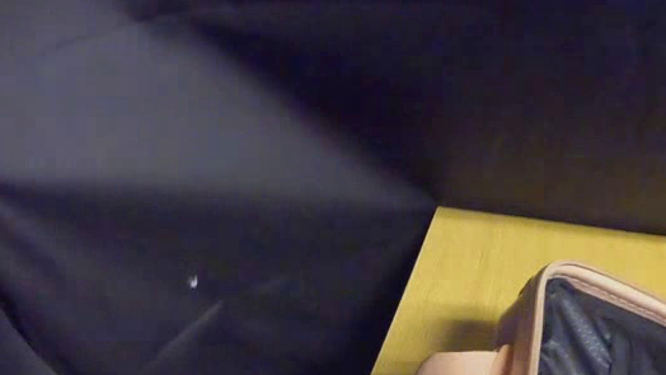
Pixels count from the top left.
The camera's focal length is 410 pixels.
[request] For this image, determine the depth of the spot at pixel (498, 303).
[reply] About 0.335 m
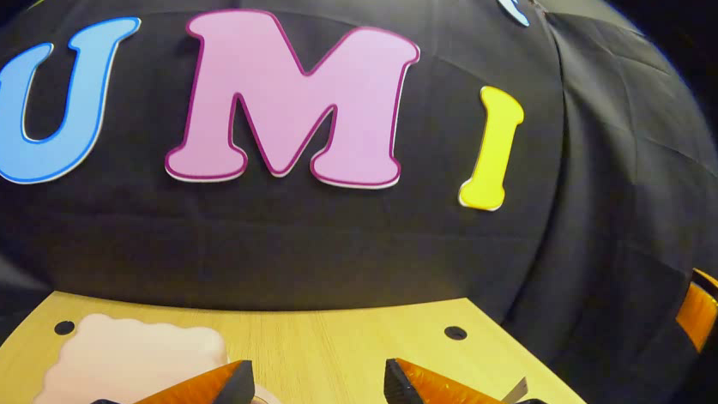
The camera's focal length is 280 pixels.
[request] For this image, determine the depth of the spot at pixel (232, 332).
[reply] About 0.395 m
